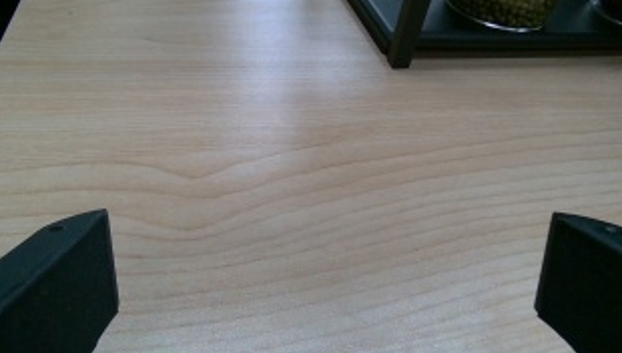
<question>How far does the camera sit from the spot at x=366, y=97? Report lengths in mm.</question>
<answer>216 millimeters, roughly.</answer>
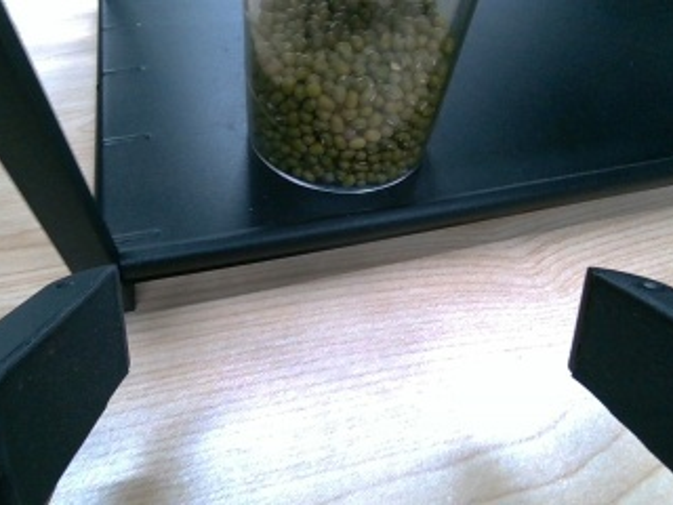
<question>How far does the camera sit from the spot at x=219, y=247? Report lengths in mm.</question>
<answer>125 millimeters, roughly.</answer>
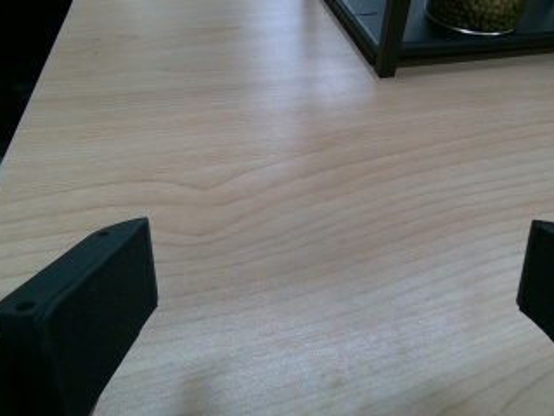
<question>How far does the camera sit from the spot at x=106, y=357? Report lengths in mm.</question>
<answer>75 millimeters, roughly.</answer>
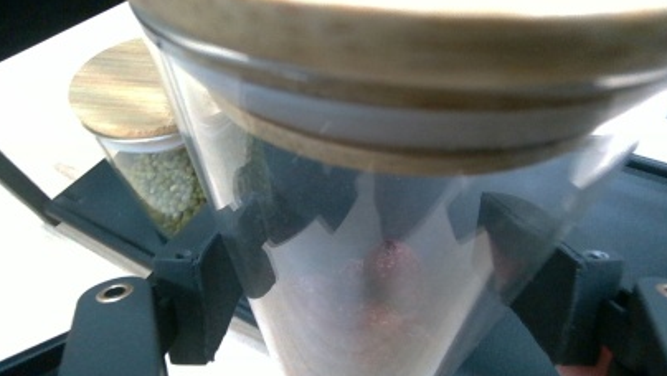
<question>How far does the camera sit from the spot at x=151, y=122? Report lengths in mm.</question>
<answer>135 millimeters, roughly.</answer>
